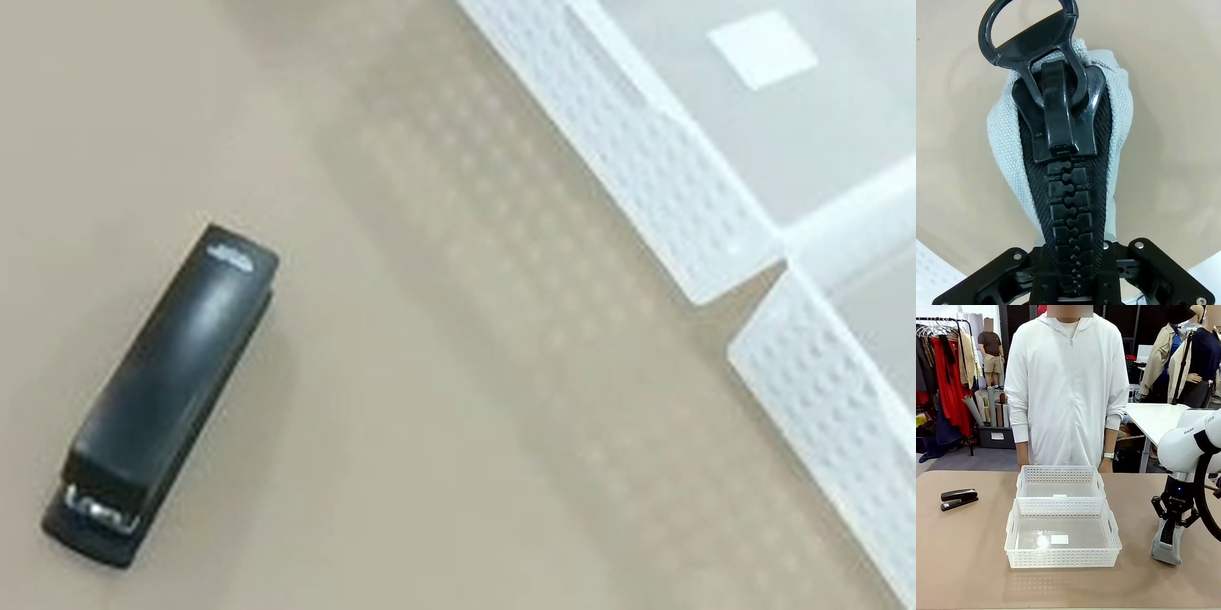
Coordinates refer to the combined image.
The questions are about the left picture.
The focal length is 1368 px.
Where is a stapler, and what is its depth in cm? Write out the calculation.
Position in the image: (167, 397)
Opposite edges: (75, 553), (243, 236)
Apparent size = √((243 − 75)² + (553 − 236)²) = 359 px
True size ≈ 12.0 cm
Distance from the camera = focal length × true size ÷ apparent size = 1368 × 12.0 ÷ 359 = 45.7 cm
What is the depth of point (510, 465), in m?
0.496
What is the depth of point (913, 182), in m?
0.519
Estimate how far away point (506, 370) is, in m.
0.514
